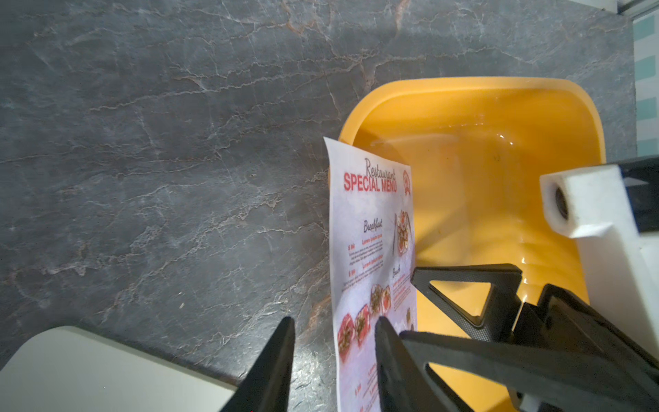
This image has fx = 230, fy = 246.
- Determine the vertical component, in the gripper camera image, of the yellow tray located at [463, 117]'s offset from the gripper's pointing line.
A) 0.055 metres down B) 0.055 metres up
- B
- left/right distance from the fingertips to the white menu holder located at [89, 371]
A) 0.156 metres to the left B) 0.156 metres to the right
- A
- Should you shift left or right to be lined up with the yellow tray located at [463, 117]?
A) right B) left
- A
- Estimate how much forward motion is left before the fingertips draw even with the yellow tray located at [463, 117].
A) 0.097 metres B) 0.164 metres C) 0.279 metres D) 0.057 metres
- B
- Operator here: in the gripper camera, should I jog up or down to aim at the white menu holder located at [89, 371]?
A) down B) up
- A
